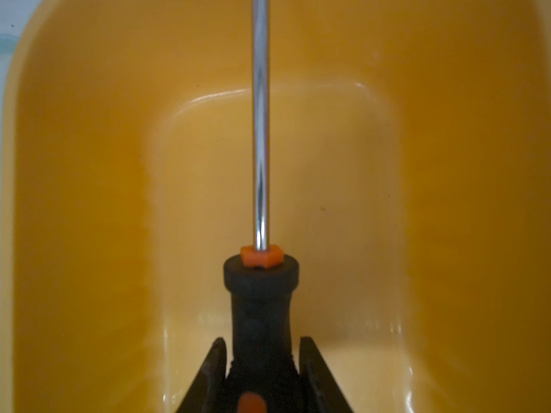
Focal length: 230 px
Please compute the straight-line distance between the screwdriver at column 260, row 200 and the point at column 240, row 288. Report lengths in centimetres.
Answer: 3.0 cm.
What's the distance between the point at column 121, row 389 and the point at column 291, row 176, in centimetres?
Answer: 13.6 cm.
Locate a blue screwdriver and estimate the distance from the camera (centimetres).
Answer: Not found.
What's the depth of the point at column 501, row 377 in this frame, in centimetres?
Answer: 8.1 cm.
